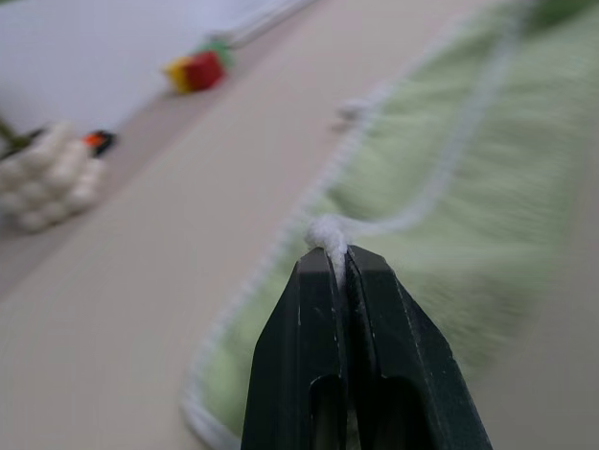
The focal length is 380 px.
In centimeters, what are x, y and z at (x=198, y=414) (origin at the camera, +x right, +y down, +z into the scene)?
(-4.7, 8.8, 17.3)

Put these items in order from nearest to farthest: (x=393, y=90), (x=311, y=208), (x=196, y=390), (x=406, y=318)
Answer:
(x=406, y=318) < (x=196, y=390) < (x=311, y=208) < (x=393, y=90)

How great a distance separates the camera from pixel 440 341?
0.215ft

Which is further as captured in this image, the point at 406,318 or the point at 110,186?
the point at 110,186

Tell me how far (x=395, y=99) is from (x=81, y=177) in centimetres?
34.1

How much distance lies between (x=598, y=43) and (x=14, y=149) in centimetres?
52.0

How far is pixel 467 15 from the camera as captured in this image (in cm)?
36.7

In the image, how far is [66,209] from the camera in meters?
0.406

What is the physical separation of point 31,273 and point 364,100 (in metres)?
0.345

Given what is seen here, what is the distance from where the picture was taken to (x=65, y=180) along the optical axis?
0.391m

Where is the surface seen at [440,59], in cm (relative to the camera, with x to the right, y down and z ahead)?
(12.2, -14.3, 32.4)

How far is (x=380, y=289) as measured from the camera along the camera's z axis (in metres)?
0.072

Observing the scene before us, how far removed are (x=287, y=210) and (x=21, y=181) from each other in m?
0.304

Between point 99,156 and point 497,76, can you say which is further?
point 99,156

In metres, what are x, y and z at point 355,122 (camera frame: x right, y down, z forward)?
(0.045, -0.083, 0.306)

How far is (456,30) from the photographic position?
1.162ft

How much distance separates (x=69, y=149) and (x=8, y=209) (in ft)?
0.295

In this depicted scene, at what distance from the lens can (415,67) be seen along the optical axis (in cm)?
33.1

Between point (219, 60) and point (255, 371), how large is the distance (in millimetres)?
569

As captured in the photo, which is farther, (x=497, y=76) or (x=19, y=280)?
(x=19, y=280)

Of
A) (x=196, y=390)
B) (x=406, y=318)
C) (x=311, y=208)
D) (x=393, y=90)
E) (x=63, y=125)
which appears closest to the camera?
(x=406, y=318)

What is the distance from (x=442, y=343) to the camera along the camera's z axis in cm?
6.5

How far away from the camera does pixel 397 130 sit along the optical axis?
27.2cm
